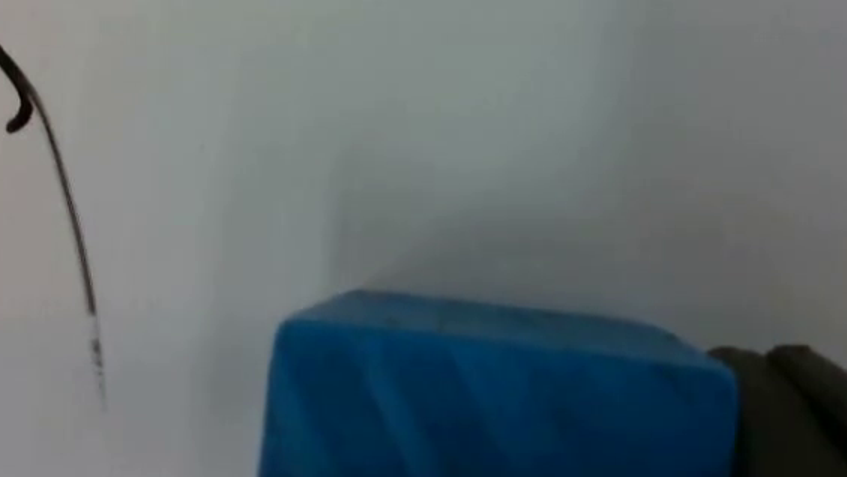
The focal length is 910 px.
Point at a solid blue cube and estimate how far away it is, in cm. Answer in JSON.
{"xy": [405, 396], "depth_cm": 10.0}
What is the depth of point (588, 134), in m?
0.149
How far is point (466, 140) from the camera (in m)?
0.151
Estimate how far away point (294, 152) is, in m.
0.154
